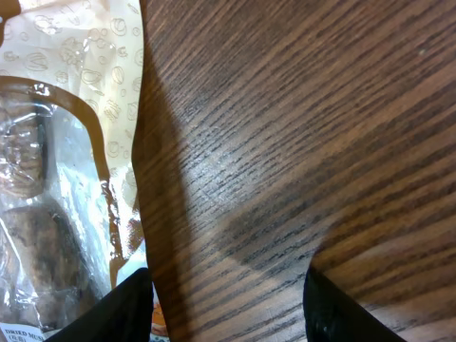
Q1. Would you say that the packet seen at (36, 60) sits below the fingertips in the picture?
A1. no

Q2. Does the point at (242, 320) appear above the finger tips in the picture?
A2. no

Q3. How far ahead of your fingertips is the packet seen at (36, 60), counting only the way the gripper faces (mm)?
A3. 33 mm

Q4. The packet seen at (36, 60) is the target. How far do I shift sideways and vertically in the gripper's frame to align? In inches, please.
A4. left by 2.5 in; up by 2.5 in

